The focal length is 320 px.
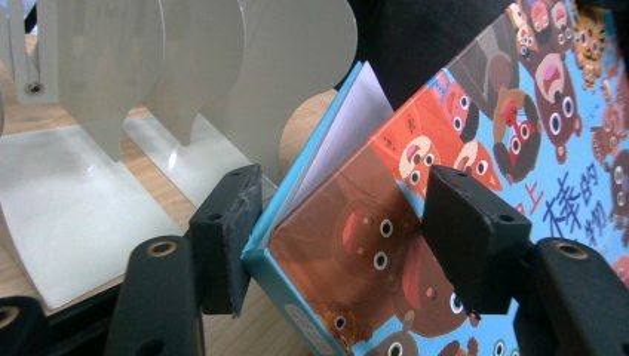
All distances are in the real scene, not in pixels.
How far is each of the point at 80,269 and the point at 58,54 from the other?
14.4cm

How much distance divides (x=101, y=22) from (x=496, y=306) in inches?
9.13

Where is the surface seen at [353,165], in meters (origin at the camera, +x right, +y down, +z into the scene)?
(0.012, -0.004, 0.095)

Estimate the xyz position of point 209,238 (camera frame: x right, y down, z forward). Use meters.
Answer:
(-0.023, 0.013, 0.070)

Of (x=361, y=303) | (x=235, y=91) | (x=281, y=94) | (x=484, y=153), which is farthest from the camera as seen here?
(x=235, y=91)

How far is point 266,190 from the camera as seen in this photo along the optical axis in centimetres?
30.5

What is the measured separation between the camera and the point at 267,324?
205 millimetres

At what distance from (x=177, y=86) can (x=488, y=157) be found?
0.223 meters

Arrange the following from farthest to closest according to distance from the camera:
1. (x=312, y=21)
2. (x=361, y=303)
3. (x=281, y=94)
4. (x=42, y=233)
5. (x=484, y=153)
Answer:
(x=281, y=94)
(x=312, y=21)
(x=42, y=233)
(x=484, y=153)
(x=361, y=303)

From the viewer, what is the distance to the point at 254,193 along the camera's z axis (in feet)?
0.293

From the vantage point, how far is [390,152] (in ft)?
0.338

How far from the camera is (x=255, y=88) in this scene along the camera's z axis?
0.296 meters

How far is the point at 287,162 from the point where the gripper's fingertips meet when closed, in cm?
24.4

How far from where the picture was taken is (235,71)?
216 millimetres

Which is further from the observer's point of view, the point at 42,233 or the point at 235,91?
the point at 235,91

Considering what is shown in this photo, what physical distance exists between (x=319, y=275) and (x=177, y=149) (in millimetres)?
236

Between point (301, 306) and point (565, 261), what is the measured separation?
6.9cm

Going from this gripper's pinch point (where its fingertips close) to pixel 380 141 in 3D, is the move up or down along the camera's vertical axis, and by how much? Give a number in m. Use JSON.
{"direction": "up", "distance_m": 0.019}

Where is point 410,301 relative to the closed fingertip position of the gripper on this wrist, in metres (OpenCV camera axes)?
(0.028, 0.041, 0.013)

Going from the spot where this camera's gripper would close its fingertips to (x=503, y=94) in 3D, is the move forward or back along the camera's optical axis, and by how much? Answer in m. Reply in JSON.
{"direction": "forward", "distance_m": 0.050}

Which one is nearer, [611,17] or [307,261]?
[307,261]

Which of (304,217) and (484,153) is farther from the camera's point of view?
(484,153)

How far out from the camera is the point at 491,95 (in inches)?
6.24

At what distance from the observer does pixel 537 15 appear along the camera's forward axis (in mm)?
181

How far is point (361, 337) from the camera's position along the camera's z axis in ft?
0.372

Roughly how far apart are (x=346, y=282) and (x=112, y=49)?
0.187 m

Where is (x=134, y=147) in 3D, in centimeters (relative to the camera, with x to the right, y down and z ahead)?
(-15.2, -2.6, 27.0)
